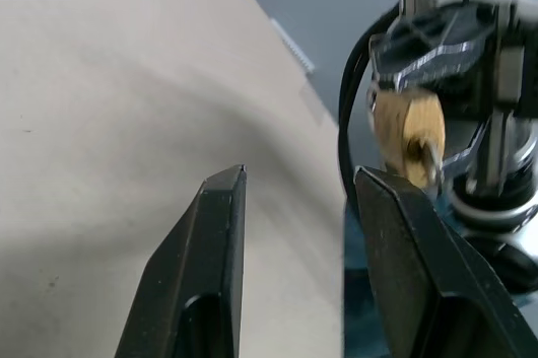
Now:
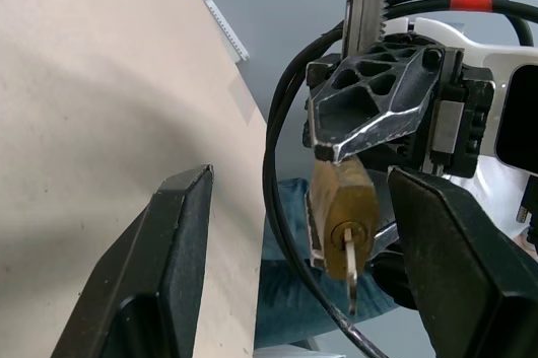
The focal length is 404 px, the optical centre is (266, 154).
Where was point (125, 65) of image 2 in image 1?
[204, 72]
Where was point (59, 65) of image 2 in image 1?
[150, 71]
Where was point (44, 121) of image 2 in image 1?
[143, 116]
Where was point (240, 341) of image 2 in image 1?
[329, 322]
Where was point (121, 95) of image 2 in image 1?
[203, 97]
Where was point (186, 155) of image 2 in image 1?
[264, 151]
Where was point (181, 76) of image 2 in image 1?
[253, 82]
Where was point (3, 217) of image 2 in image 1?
[118, 189]
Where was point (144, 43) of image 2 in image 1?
[219, 53]
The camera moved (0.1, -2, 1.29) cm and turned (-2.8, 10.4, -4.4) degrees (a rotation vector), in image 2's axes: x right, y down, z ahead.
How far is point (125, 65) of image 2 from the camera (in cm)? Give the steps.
Same point in image 1: (204, 72)
Lens distortion: small
Corrected for the turn = (204, 72) rotated by (2.8, -10.4, 4.4) degrees = (133, 39)
Disparity in y = 39 - 65 = -26 px
Pixels from centre = 39 - 154 = -115 px
Depth = (focal length * move down - pixels from centre * move ahead) / disparity = (404 * (-2) - (-115) * 1.29) / (-26) = (-808 - (-148.35)) / (-26) = -659.65 / (-26) = 25.4 cm
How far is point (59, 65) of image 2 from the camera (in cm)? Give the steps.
Same point in image 1: (150, 71)
Lens distortion: small
Corrected for the turn = (150, 71) rotated by (2.8, -10.4, 4.4) degrees = (72, 31)
Disparity in y = 31 - 65 = -34 px
Pixels from centre = 31 - 154 = -123 px
Depth = (focal length * move down - pixels from centre * move ahead) / disparity = (404 * (-2) - (-123) * 1.29) / (-34) = (-808 - (-158.67)) / (-34) = -649.33 / (-34) = 19.1 cm
